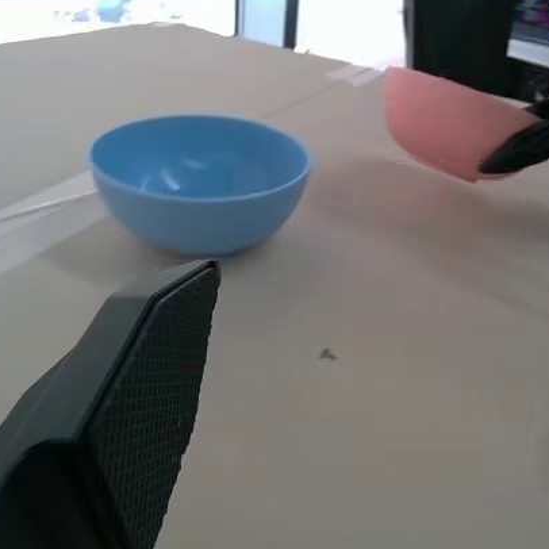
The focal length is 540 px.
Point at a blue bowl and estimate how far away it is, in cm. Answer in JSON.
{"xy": [199, 181], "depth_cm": 37.1}
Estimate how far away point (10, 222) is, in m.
0.338
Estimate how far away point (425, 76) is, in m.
0.411
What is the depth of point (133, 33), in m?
0.838
